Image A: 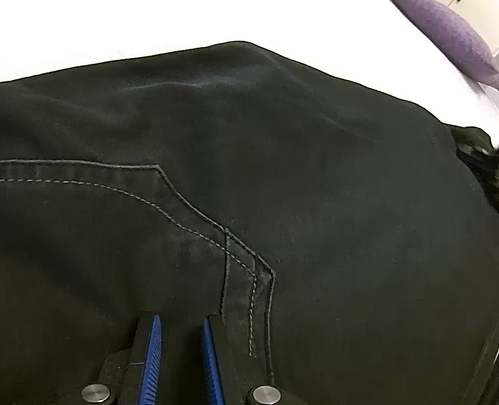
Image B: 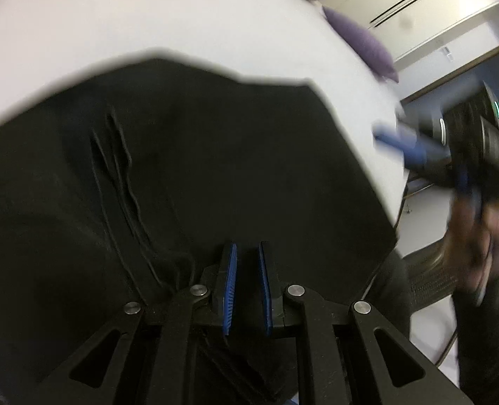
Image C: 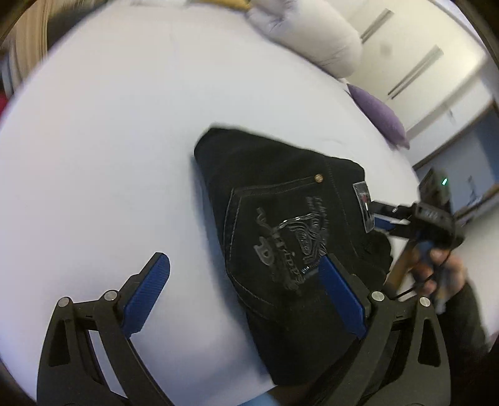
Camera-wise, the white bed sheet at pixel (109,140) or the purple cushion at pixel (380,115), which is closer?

The white bed sheet

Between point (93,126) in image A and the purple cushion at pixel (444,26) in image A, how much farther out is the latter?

Around 648 millimetres

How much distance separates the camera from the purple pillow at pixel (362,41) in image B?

Around 623 millimetres

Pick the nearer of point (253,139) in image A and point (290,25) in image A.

Point (253,139) in image A

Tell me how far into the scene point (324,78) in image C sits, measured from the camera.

Around 807 millimetres

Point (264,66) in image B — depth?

Around 229 millimetres

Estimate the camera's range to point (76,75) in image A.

Around 139 millimetres

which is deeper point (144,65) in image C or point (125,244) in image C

Point (144,65) in image C

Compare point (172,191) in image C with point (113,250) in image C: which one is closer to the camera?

Point (113,250) in image C

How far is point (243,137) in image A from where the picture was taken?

Around 168 millimetres

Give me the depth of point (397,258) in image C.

Around 367 millimetres

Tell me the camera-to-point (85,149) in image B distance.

Around 99 millimetres

